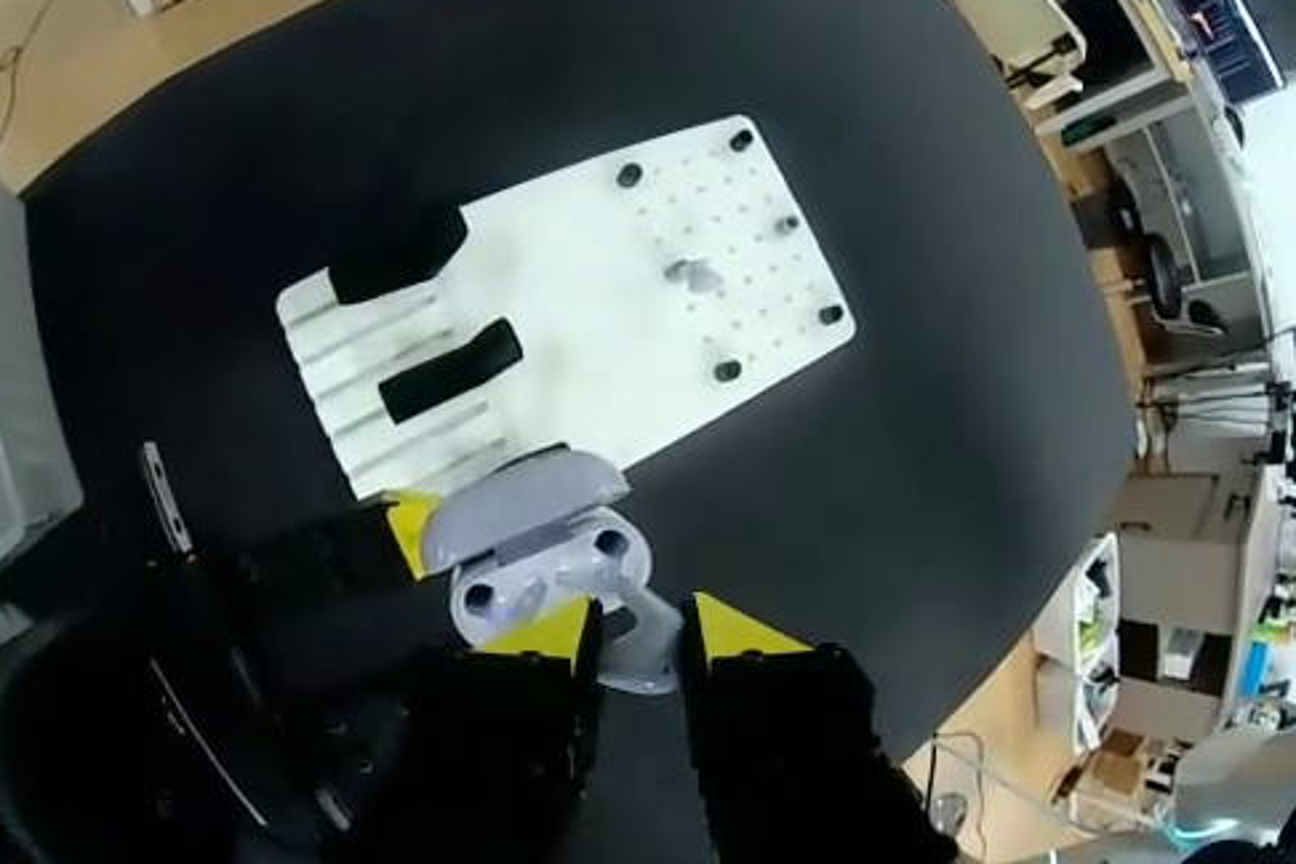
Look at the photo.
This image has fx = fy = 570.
Input: the white board, width
Output: 15.7 cm.
Input: From the camera, how far is the white board?
Output: 28.2 cm.
